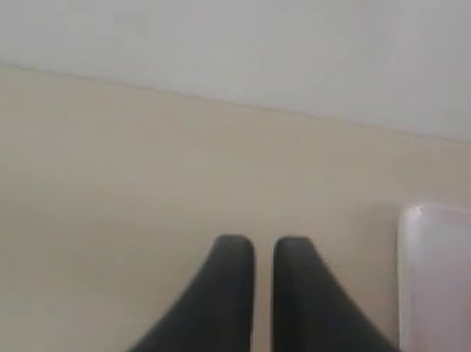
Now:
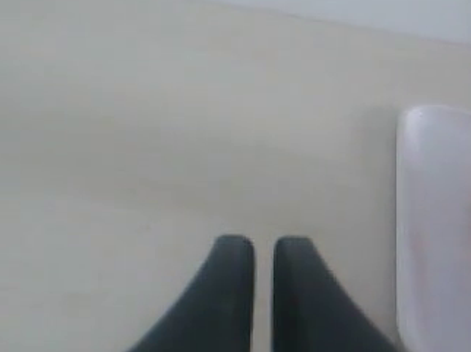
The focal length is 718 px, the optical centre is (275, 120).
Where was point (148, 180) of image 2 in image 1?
[157, 281]
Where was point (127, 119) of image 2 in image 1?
[138, 219]
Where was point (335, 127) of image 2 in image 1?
[339, 226]
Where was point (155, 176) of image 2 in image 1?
[164, 277]
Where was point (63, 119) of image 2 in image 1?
[76, 219]
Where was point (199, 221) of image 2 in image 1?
hidden
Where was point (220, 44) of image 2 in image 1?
[227, 143]
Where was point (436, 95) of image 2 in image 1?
[437, 193]
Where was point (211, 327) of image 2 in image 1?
on the gripper
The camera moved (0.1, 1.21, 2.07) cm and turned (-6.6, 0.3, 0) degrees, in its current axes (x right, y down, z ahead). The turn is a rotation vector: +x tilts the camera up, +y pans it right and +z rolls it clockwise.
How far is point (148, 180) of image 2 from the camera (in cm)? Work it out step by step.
In image 1: (157, 281)
Lens distortion: small
Corrected for the turn = (157, 281) rotated by (6.6, -0.3, 0) degrees = (155, 196)
Parallax in y = 196 - 180 = 16 px
Pixels from centre = 196 - 120 = 76 px
Depth = (focal length * move down - pixels from centre * move ahead) / parallax = (718 * 1.21 - 76 * 2.07) / 16 = (868.78 - 157.32) / 16 = 711.46 / 16 = 44.5 cm
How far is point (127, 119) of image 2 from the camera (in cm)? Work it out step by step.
In image 1: (138, 219)
Lens distortion: small
Corrected for the turn = (138, 219) rotated by (6.6, -0.3, 0) degrees = (135, 136)
Parallax in y = 136 - 119 = 17 px
Pixels from centre = 136 - 120 = 16 px
Depth = (focal length * move down - pixels from centre * move ahead) / parallax = (718 * 1.21 - 16 * 2.07) / 17 = (868.78 - 33.12) / 17 = 835.66 / 17 = 49.2 cm
